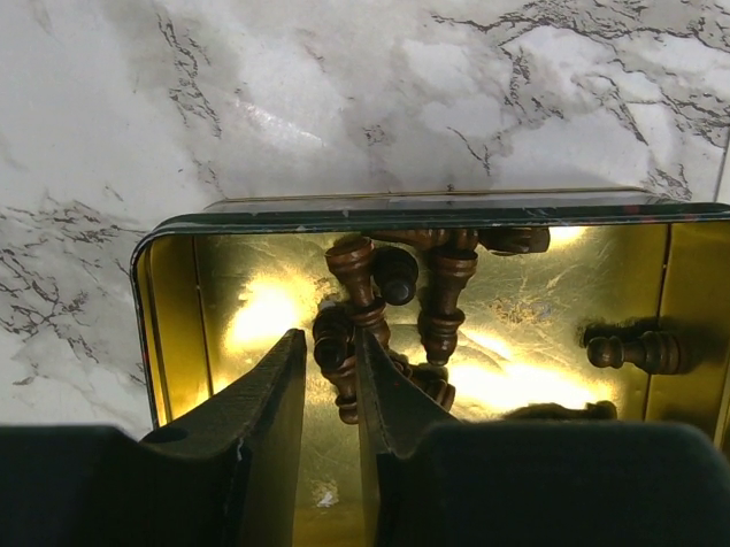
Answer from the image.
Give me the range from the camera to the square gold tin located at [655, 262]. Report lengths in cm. About 17.7 cm from the camera.
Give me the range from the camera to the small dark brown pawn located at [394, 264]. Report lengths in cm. About 16.7 cm from the camera.
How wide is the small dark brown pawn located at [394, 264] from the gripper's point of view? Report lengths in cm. Looks like 1.4 cm.
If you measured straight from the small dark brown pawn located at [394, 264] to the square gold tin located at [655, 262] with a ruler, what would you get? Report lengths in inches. About 3.7 in apart.
